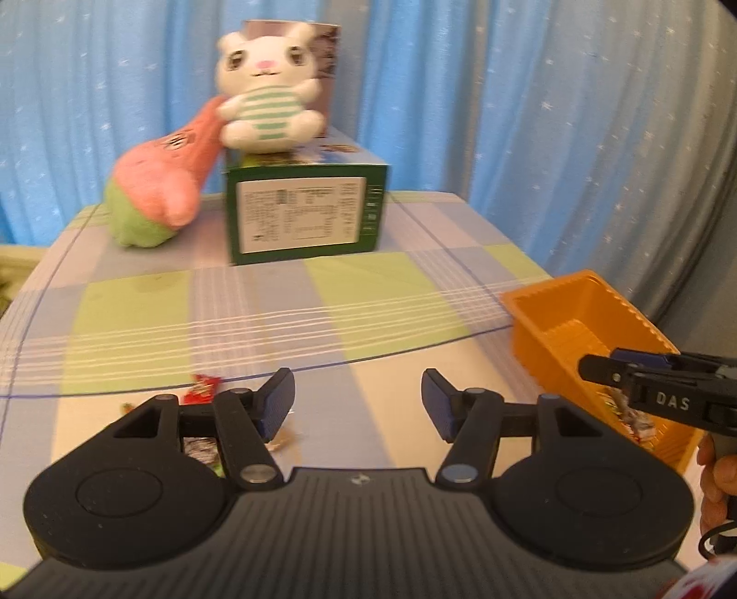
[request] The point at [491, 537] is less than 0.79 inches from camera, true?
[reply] No
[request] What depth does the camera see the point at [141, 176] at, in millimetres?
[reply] 370 millimetres
